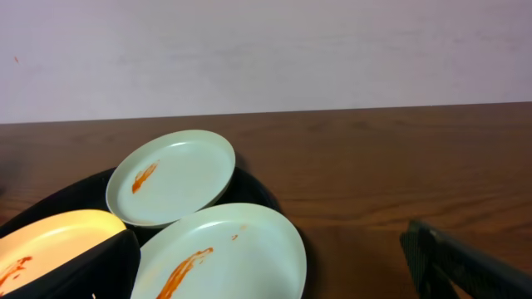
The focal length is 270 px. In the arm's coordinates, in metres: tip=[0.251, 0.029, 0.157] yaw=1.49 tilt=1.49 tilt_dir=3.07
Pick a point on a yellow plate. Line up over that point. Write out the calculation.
Yellow plate: pixel (48, 242)
Spot straight below the gripper: below the picture
Error right in the picture: about -0.277 m
Error up in the picture: about 0.159 m
Picture right, in the arm's axes = (cos(yaw), sin(yaw)) = (cos(1.49), sin(1.49)) = (0.081, 0.997)
Picture up, in the arm's axes = (-sin(yaw), cos(yaw)) = (-0.997, 0.081)
Move = error right * picture right + error up * picture up = -0.277 * (0.081, 0.997) + 0.159 * (-0.997, 0.081) = (-0.181, -0.263) m
Target = tip + move = (0.251, 0.029) + (-0.181, -0.263) = (0.070, -0.234) m
Length of the move = sqrt((-0.181)^2 + (-0.263)^2) = 0.319 m
Lined up already (within 0.02 m)? 0.319 >= 0.02, so no
